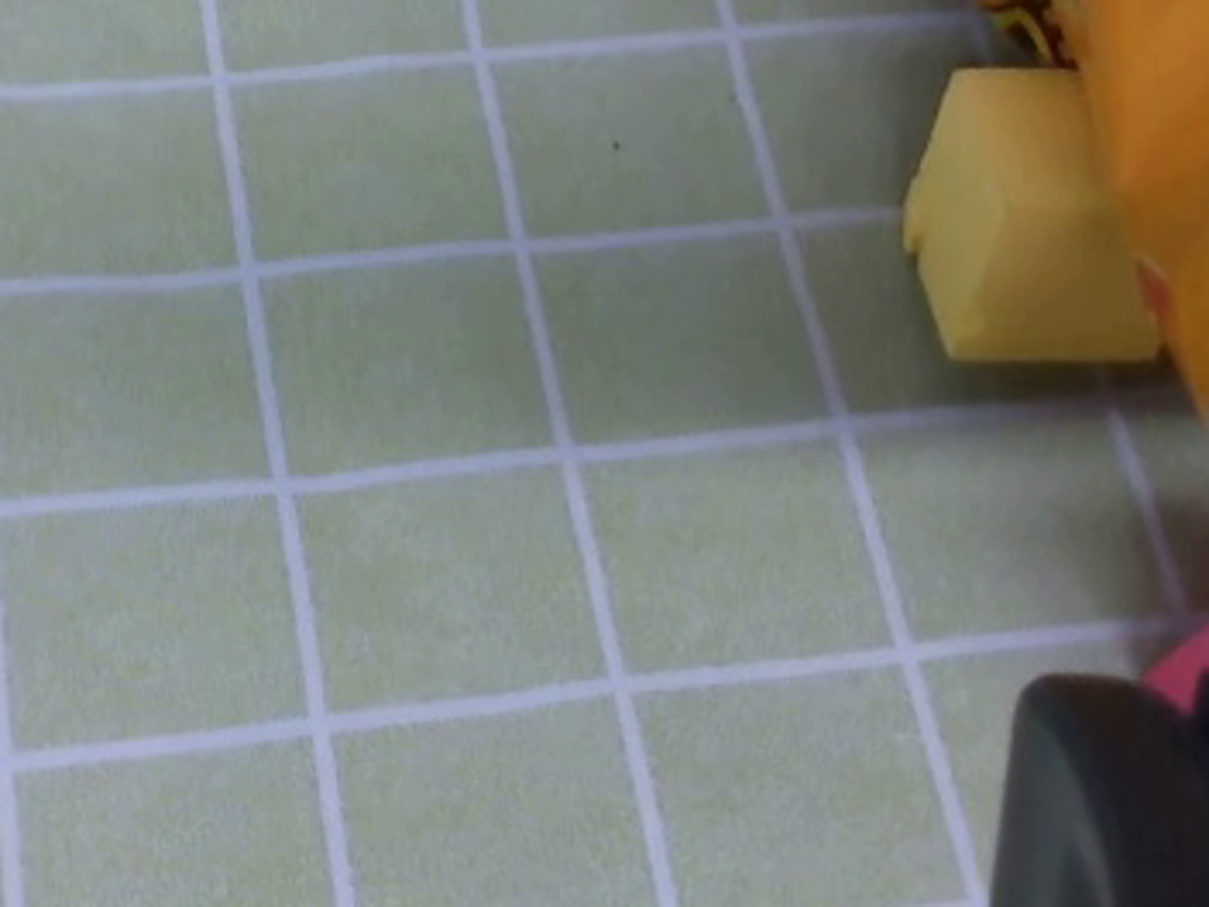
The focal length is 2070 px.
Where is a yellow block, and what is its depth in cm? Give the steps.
Pixel: (1021, 225)
Edge pixels: (960, 70), (1057, 363)
Span in the image = √((1057 - 960)² + (363 - 70)²) = 309 px
Real span ≈ 5.3 cm
Distance from the camera = focal length · real span / span in the image = 2070 · 5.3 / 309 = 35.5 cm
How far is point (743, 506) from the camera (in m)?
0.35
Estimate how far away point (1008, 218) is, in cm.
33.9
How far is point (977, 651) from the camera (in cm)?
34.2
